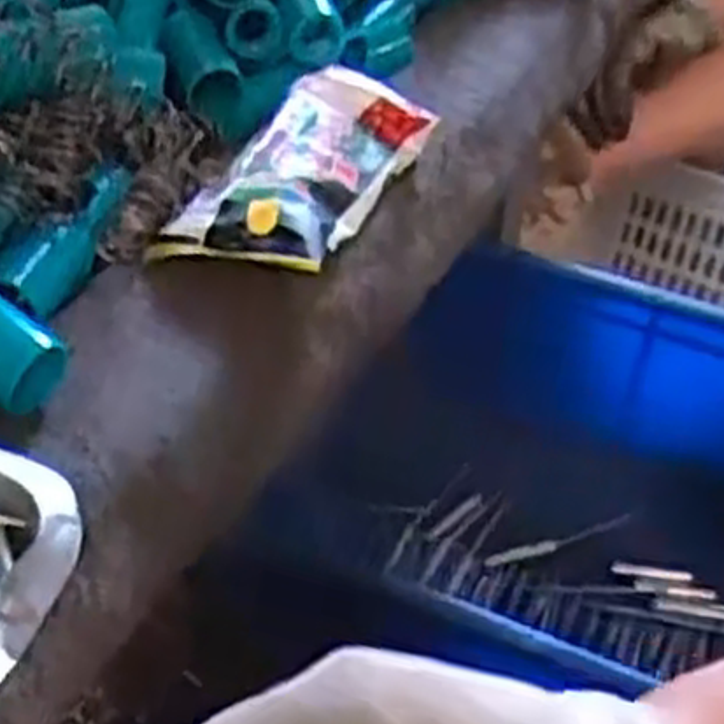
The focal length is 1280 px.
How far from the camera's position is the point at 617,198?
1397mm

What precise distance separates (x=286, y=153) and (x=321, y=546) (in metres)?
0.373

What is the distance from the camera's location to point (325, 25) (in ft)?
2.098

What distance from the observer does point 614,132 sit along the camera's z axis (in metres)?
1.098

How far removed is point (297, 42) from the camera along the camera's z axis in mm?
649

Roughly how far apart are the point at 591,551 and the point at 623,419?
0.291ft

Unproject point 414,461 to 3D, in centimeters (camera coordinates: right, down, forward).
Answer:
(3.4, 6.7, 86.0)

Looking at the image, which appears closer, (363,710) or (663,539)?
(363,710)

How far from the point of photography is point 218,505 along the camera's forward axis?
453mm

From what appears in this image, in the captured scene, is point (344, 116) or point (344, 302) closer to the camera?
point (344, 302)

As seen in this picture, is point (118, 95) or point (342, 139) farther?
point (342, 139)

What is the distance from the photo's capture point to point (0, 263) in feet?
1.621

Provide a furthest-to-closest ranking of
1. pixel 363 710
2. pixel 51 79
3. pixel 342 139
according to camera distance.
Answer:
pixel 342 139 → pixel 51 79 → pixel 363 710

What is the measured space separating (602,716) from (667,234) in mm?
1192

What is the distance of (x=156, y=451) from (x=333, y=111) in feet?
0.804

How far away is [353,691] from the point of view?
0.810ft

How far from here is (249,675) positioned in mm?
1003

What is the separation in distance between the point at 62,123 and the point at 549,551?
0.487m

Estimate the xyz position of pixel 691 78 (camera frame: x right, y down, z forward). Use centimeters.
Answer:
(28.7, -24.9, 116.0)

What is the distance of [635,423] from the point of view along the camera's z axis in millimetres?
854

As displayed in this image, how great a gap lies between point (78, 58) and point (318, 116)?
0.141 m

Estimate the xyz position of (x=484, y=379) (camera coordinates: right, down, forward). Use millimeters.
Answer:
(79, 12, 849)

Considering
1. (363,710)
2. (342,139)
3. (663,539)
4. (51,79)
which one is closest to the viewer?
(363,710)
